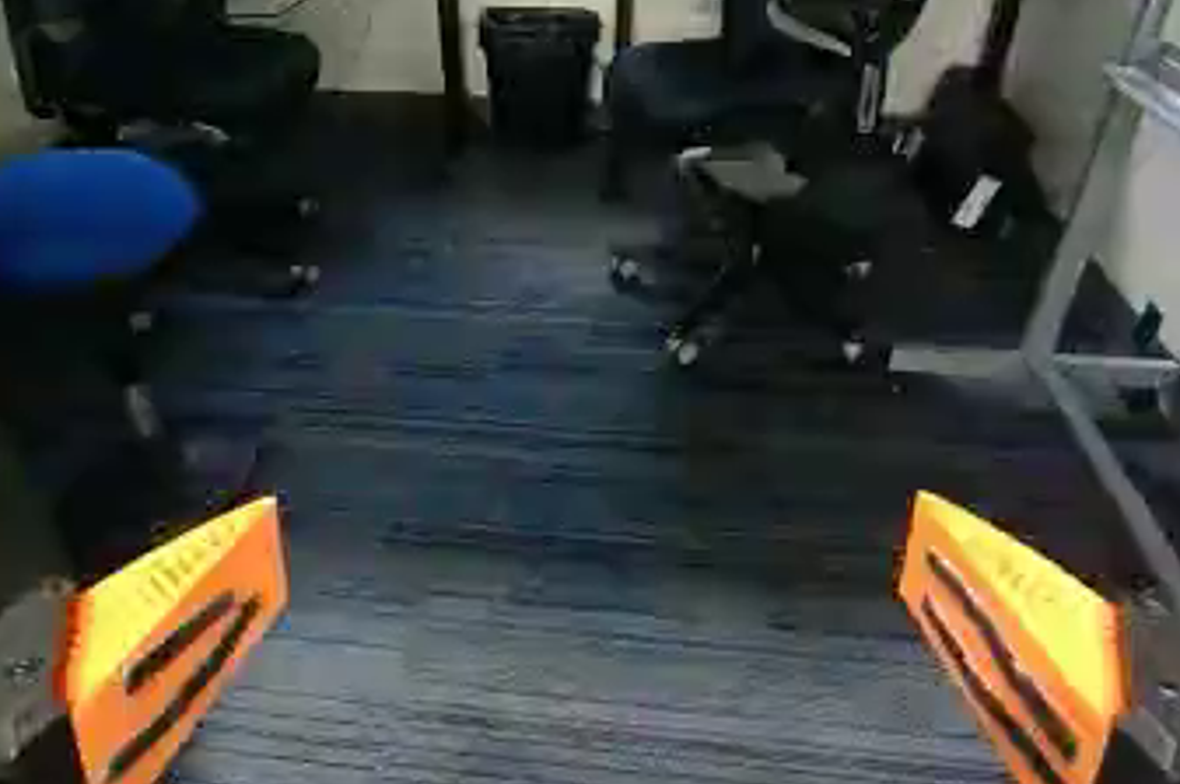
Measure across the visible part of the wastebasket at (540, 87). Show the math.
Physical size ≈ 42.3 cm
Edge pixels: (540, 8), (540, 145)
Apparent size = 145 - 8 = 137 px
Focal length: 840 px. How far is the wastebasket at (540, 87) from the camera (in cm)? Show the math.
Distance = focal length × physical size / apparent size = 840 × 42.3 / 137 = 259.4 cm
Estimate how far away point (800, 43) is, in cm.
181.1
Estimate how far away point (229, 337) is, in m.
1.859
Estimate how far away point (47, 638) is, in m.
0.129
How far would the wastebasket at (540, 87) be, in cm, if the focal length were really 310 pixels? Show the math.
Distance = focal length × physical size / apparent size = 310 × 42.3 / 137 = 95.7 cm
